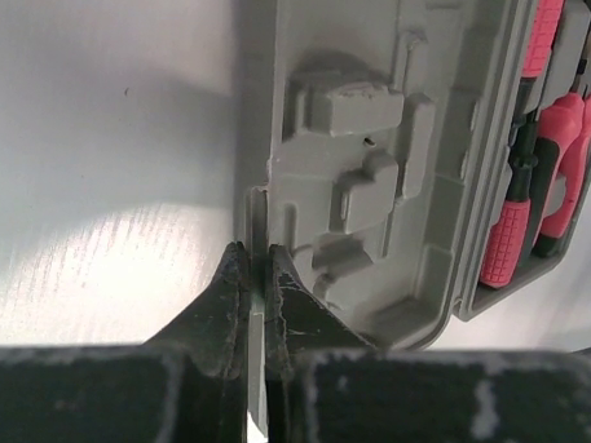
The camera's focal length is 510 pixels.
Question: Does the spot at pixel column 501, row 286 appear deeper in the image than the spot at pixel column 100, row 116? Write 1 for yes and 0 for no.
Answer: 1

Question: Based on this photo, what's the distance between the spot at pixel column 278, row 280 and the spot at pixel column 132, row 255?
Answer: About 6.8 cm.

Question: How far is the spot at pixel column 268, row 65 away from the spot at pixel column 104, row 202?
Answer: About 6.4 cm.

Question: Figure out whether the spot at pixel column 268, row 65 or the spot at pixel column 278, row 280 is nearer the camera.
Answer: The spot at pixel column 278, row 280.

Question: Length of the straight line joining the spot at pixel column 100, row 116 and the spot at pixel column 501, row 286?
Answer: About 24.9 cm.

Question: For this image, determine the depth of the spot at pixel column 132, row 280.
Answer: About 16.4 cm.

